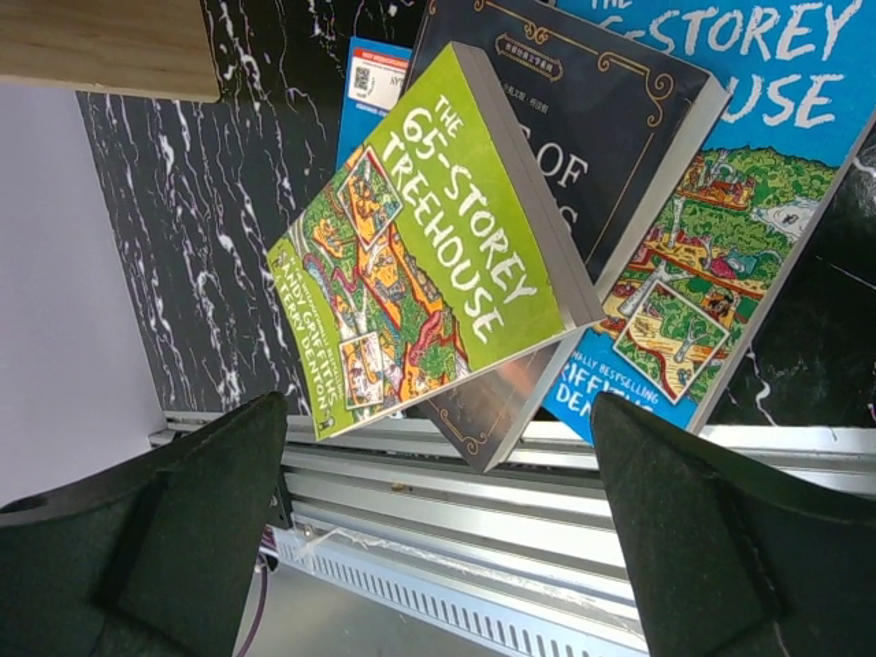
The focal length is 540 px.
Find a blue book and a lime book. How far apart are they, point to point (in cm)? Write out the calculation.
Blue book: at (686, 307), depth ~ 21.7 cm
Lime book: at (430, 267), depth ~ 24.9 cm
Offset across the image ~ 10.7 cm
Depth offset = 24.9 - 21.7 = 3.2 cm
Total distance = sqrt(offset across the image**2 + depth offset**2) = sqrt(10.7**2 + 3.2**2) = 11.2 cm
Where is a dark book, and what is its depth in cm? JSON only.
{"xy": [616, 115], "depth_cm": 19.4}
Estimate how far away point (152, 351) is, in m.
0.729
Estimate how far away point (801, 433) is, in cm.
22.2
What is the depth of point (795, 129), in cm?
18.1
